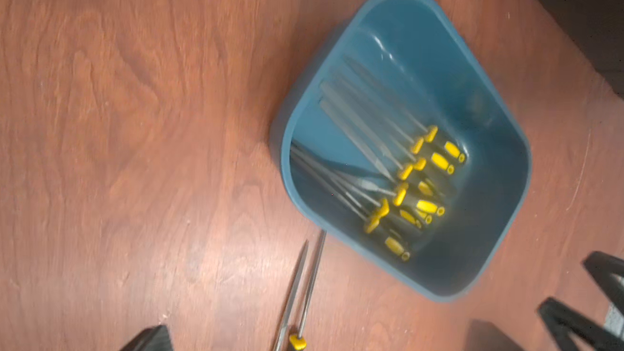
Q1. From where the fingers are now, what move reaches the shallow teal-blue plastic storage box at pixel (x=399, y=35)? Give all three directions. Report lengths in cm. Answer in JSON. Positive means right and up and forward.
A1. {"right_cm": 6.4, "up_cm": 4.8, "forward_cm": 21.4}

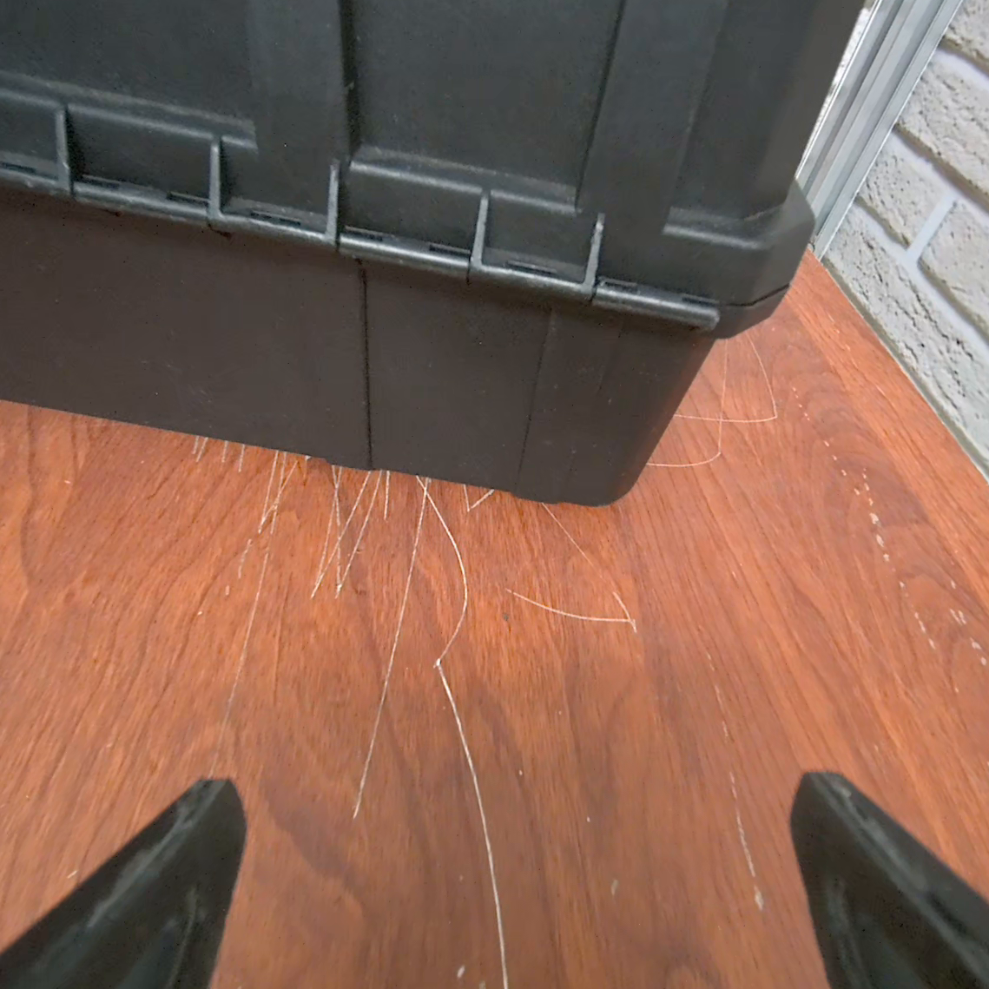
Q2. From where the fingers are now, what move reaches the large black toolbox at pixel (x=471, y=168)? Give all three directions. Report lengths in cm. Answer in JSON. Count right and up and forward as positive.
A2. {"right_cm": -1.4, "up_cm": 8.8, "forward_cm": 8.0}

